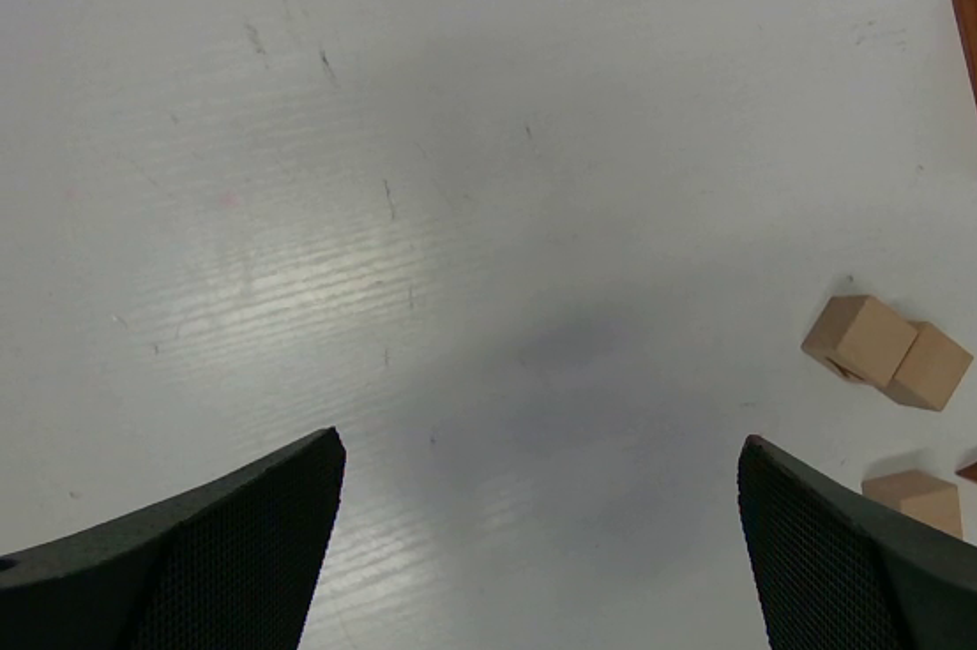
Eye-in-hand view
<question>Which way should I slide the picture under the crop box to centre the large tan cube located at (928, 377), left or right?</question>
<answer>left</answer>
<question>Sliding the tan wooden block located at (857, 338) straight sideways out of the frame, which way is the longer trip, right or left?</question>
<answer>left</answer>
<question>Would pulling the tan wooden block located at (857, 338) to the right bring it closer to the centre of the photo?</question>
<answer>no</answer>
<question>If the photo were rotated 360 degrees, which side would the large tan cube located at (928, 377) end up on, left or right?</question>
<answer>right</answer>
